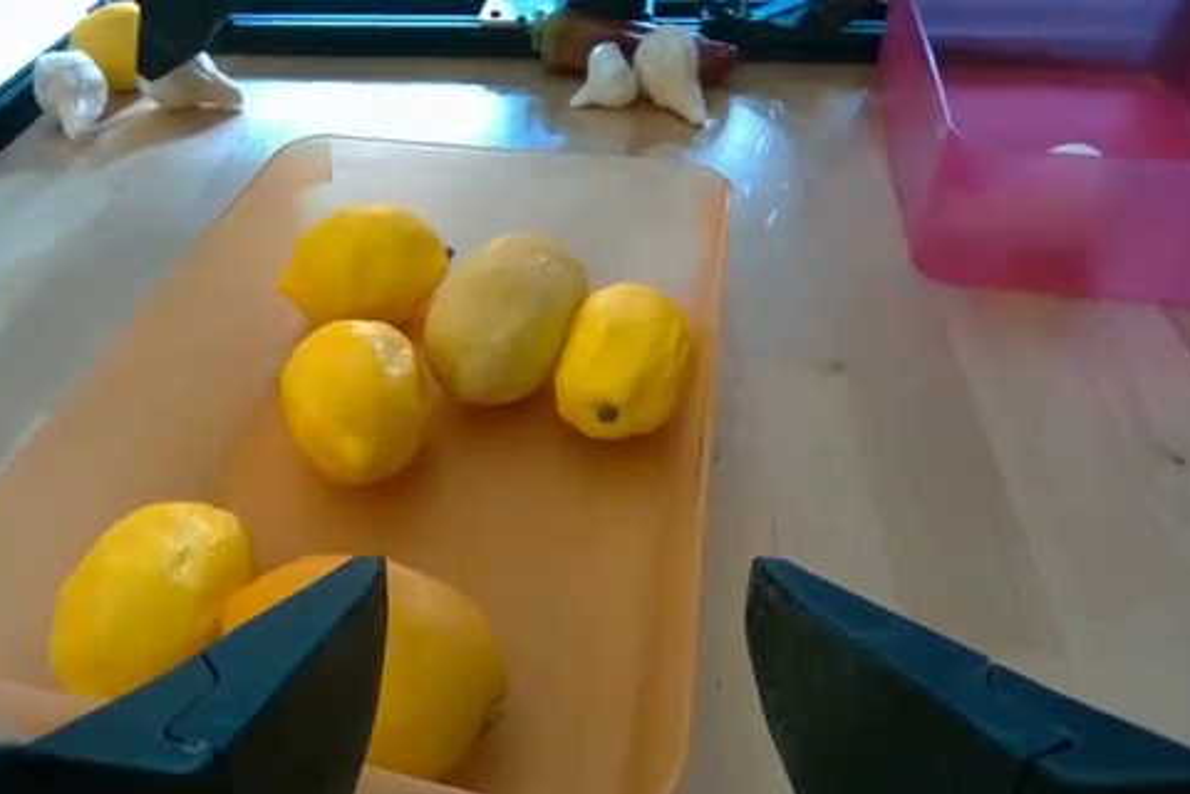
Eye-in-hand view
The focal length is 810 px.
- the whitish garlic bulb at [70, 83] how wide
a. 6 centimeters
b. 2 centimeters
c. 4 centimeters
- a.
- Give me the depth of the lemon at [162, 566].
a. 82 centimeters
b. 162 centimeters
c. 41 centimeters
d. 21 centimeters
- d.
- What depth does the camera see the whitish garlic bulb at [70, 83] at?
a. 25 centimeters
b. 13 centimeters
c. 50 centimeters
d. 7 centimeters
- c.
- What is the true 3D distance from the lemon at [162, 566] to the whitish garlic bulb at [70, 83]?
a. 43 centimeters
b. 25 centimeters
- a.
